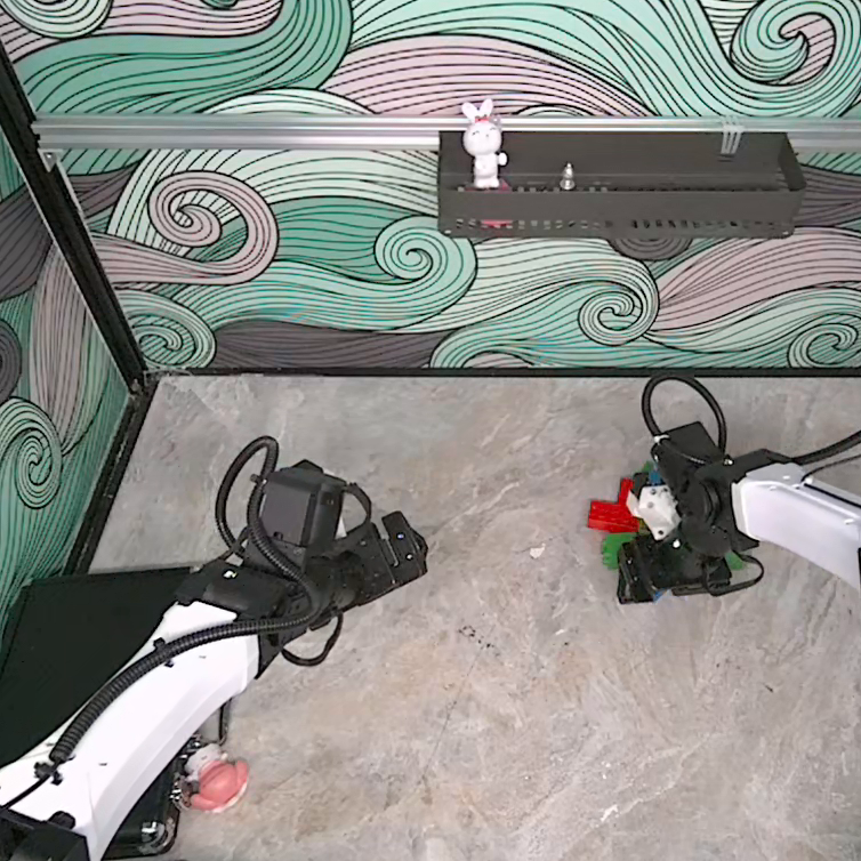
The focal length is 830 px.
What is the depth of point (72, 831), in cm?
42.0
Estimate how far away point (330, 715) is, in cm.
90.0
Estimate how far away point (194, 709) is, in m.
0.522
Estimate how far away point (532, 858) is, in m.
0.808
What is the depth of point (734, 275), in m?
1.161
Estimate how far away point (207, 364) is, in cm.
127.1
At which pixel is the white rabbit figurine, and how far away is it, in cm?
(482, 138), 90.7 cm
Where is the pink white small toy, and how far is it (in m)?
(211, 781), 0.827 m
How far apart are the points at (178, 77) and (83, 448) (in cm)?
51.2
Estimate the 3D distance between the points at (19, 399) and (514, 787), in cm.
72.8
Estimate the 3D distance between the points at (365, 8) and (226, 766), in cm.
80.1
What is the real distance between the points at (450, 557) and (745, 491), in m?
0.431
